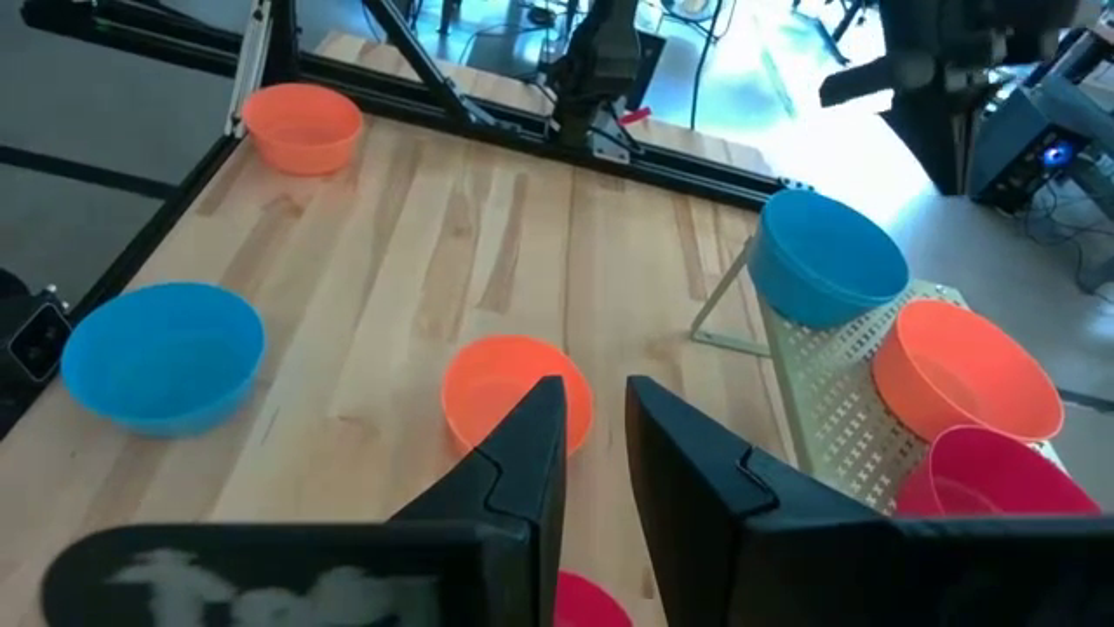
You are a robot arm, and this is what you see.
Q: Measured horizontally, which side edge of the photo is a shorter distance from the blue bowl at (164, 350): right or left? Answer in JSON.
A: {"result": "left"}
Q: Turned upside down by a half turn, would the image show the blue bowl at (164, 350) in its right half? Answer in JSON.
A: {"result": "yes"}
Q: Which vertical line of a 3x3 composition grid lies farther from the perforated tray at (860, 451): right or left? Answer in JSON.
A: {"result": "left"}
